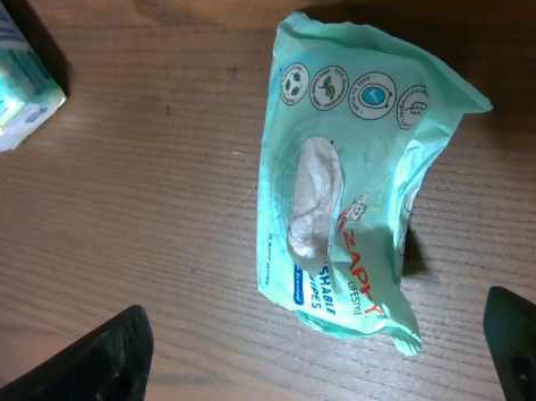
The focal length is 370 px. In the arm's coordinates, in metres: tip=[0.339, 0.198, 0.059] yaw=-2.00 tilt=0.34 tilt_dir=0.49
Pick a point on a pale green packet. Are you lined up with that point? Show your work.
Pale green packet: pixel (364, 93)
Where the gripper would land: (330, 284)
Offset right in the image ≈ 0.008 m
Offset up in the image ≈ 0.060 m
Image right, in the arm's axes = (cos(yaw), sin(yaw)) = (cos(-2.00), sin(-2.00)) = (-0.416, -0.909)
Image up, in the arm's axes = (-sin(yaw), cos(yaw)) = (0.909, -0.416)
Move = offset right × image right + offset up × image up = 0.008 × (-0.416, -0.909) + 0.060 × (0.909, -0.416) = (0.051, -0.032) m
Target = tip + move = (0.339, 0.198) + (0.051, -0.032) = (0.390, 0.166) m
Length of the move = √(0.051² + (-0.032)²) = 0.060 m
Lined up (within 0.02 m)? 0.060 ≥ 0.02, so no
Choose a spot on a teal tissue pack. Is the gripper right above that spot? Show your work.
Teal tissue pack: pixel (7, 95)
Where the gripper would land: (330, 284)
Offset right in the image ≈ -0.146 m
Offset up in the image ≈ 0.061 m
Image right, in the arm's axes = (cos(yaw), sin(yaw)) = (cos(-2.00), sin(-2.00)) = (-0.416, -0.909)
Image up, in the arm's axes = (-sin(yaw), cos(yaw)) = (0.909, -0.416)
Move = offset right × image right + offset up × image up = -0.146 × (-0.416, -0.909) + 0.061 × (0.909, -0.416) = (0.116, 0.107) m
Target = tip + move = (0.339, 0.198) + (0.116, 0.107) = (0.455, 0.305) m
Length of the move = √(0.116² + 0.107²) = 0.158 m
Lined up (within 0.02 m)? 0.158 ≥ 0.02, so no
